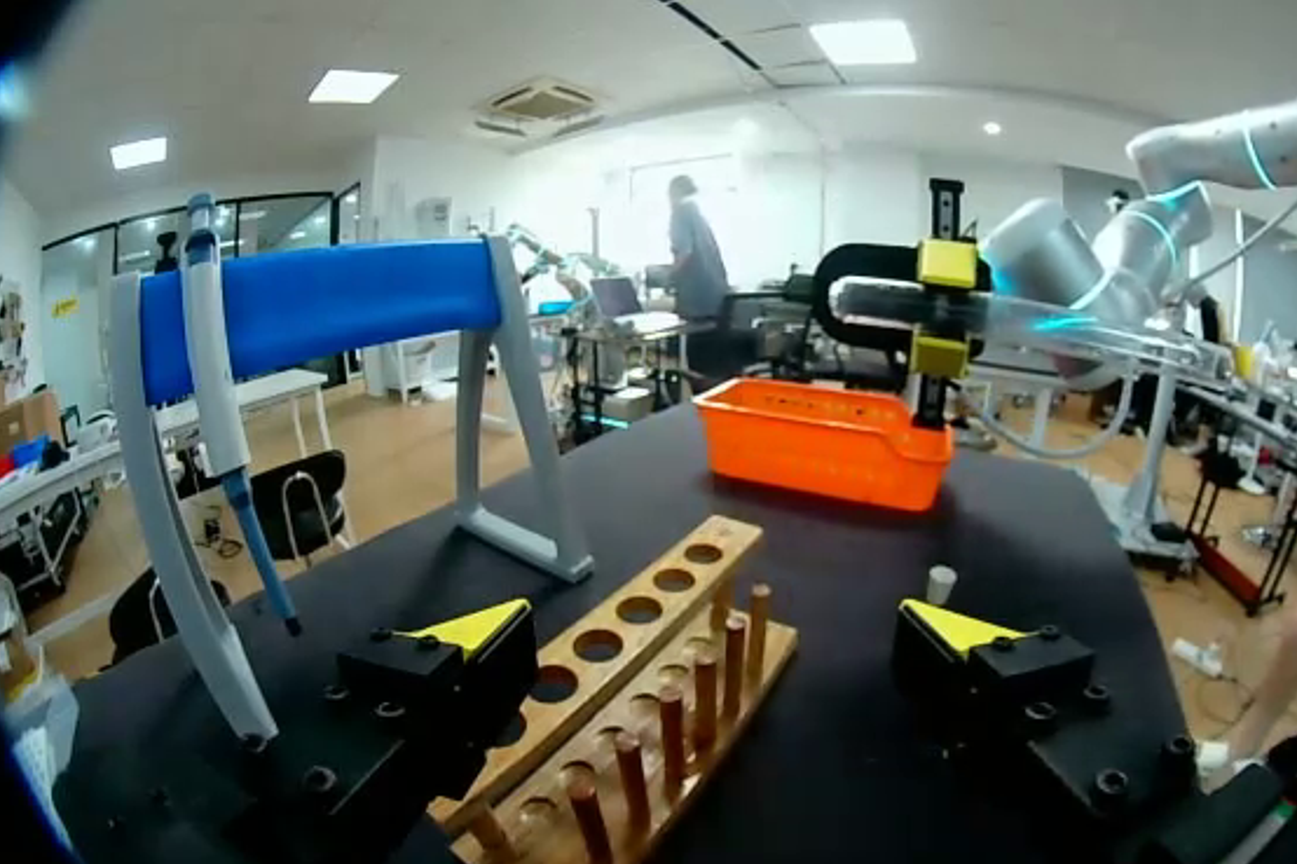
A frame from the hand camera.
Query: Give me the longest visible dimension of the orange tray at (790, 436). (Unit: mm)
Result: 276
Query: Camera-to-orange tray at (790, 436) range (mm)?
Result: 532
